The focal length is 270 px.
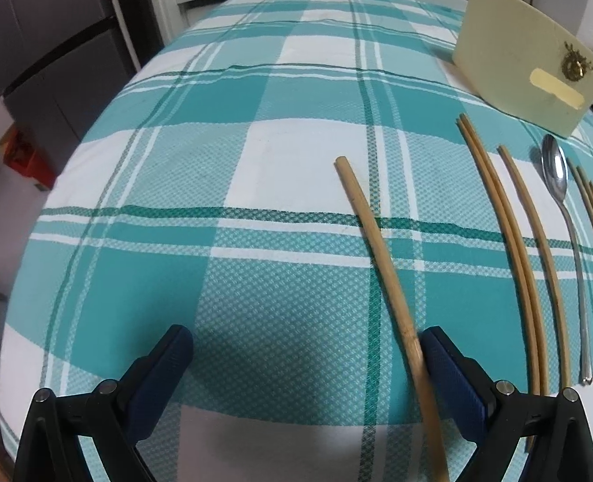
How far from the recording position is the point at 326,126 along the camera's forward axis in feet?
0.554

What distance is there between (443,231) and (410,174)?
41mm

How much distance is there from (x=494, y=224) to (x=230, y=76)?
0.241m

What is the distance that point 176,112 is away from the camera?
0.618ft

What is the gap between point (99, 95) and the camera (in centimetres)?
64.7

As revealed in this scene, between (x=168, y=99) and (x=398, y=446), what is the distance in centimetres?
28.7

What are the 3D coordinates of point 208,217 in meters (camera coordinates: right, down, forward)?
(-0.046, -0.012, 0.137)

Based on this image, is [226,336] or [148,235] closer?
[226,336]

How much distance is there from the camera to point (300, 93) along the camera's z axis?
190mm

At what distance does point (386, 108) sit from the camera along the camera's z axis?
0.591ft

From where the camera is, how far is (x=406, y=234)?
0.129 metres

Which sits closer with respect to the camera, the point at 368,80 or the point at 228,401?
the point at 228,401

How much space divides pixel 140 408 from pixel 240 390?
0.148 feet

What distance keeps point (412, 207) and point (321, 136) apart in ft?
0.237

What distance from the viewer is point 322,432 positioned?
88 mm

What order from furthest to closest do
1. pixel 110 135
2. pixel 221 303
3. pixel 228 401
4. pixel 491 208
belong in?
pixel 110 135 > pixel 491 208 > pixel 221 303 > pixel 228 401

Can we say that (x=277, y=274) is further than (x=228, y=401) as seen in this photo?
Yes

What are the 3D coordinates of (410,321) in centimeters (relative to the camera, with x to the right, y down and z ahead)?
(4.9, 3.4, 10.7)

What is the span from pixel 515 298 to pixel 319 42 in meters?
0.304

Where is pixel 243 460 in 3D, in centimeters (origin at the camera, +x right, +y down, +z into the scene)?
(-2.2, 8.8, 8.2)

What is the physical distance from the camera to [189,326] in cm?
11.1

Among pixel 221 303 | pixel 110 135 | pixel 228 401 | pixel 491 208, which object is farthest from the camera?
pixel 110 135

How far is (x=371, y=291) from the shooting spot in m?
0.116
